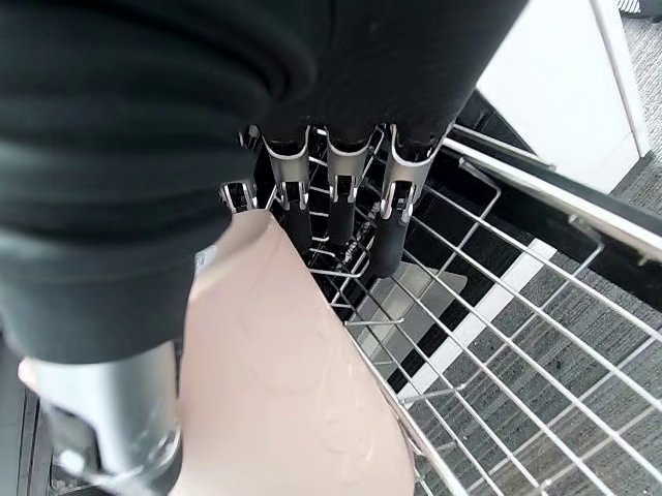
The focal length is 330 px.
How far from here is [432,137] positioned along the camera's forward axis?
10.0cm

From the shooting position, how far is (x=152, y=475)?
0.241ft

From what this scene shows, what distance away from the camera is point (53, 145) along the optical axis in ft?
0.14

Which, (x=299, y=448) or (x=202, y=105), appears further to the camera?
(x=299, y=448)

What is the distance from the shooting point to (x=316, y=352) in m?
0.12

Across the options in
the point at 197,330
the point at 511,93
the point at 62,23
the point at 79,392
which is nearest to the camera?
the point at 62,23

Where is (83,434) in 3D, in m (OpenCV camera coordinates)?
(-0.046, 0.033, 0.063)

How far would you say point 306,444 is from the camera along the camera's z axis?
0.11 meters

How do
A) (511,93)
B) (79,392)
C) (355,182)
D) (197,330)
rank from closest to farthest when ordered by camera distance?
(79,392) < (197,330) < (355,182) < (511,93)

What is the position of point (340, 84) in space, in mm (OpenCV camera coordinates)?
(5, -38, 67)

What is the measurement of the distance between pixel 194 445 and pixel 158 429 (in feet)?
0.09

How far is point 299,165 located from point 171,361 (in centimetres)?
9.2

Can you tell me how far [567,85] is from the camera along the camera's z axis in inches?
9.58

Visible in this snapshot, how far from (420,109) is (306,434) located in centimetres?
10.3

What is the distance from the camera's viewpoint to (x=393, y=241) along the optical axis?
151 mm

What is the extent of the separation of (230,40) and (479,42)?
0.05 meters

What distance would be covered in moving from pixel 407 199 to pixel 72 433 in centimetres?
12.7

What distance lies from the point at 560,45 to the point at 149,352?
0.971 feet

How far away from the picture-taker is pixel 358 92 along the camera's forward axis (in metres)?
0.07

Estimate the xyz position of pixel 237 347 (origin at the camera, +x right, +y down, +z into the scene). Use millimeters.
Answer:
(-25, 26, 104)

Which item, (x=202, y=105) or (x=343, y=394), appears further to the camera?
(x=343, y=394)

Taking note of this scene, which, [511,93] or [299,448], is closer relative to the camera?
[299,448]

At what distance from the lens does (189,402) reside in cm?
9.4
